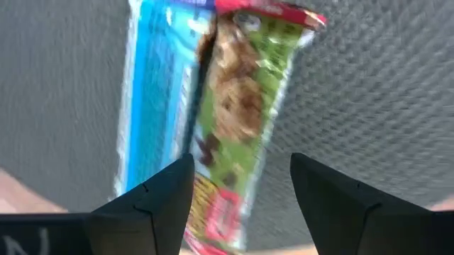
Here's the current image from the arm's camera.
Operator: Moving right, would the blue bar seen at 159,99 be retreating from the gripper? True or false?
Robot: False
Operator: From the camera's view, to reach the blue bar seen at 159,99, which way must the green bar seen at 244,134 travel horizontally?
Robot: Left
